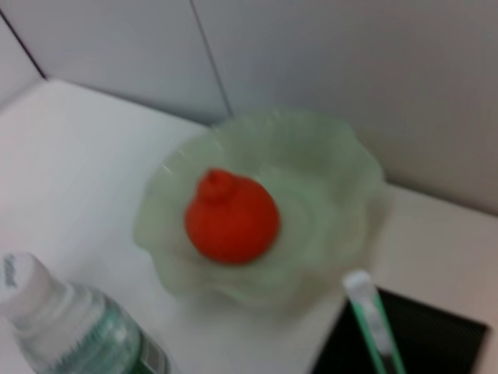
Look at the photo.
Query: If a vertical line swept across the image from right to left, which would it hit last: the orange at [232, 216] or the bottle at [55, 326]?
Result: the bottle
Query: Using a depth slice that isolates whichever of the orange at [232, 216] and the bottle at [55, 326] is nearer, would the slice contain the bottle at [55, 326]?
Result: yes
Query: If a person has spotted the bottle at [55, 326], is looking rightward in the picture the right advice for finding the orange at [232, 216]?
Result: yes
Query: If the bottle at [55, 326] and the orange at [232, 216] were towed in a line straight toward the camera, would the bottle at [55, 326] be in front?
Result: yes
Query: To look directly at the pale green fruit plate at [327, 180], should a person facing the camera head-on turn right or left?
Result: left
